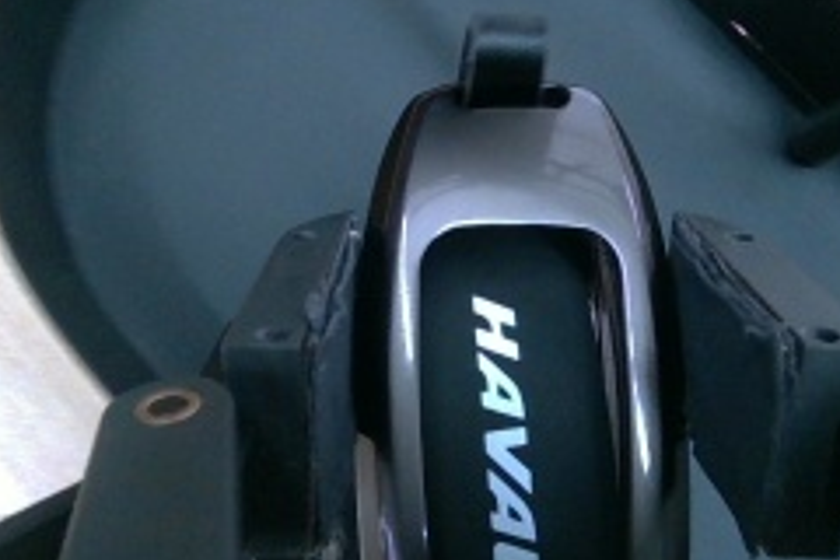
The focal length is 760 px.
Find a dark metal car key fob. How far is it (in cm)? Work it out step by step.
Location: (519, 453)
Endpoints: (362, 332), (659, 332)
Span in the image = 659 − 362 = 297 px
Real span ≈ 3.3 cm
Depth = focal length × real span / span in the image = 760 × 3.3 / 297 = 8.4 cm
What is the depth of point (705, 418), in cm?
8.2
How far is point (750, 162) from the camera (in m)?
0.175
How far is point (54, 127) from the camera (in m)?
0.172
